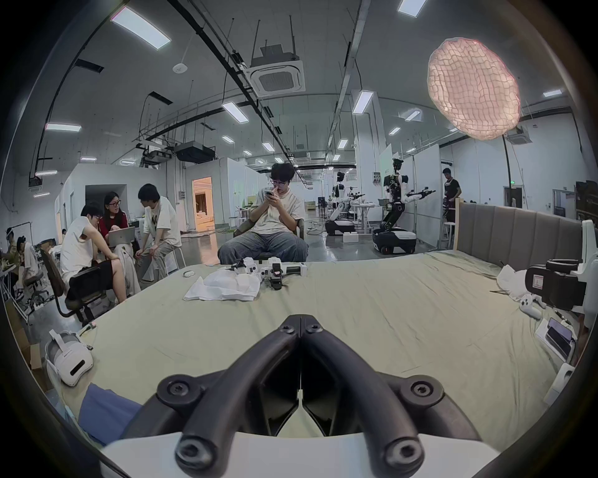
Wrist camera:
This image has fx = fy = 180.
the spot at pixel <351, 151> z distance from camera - 22.3 ft
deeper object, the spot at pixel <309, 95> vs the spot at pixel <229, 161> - The spot at pixel <229, 161>
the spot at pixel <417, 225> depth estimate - 10.1 ft
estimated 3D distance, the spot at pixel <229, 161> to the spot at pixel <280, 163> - 20.3 ft
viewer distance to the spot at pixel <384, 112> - 16.5 ft
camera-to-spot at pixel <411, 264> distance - 2.8 ft
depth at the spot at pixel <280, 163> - 4.9 ft
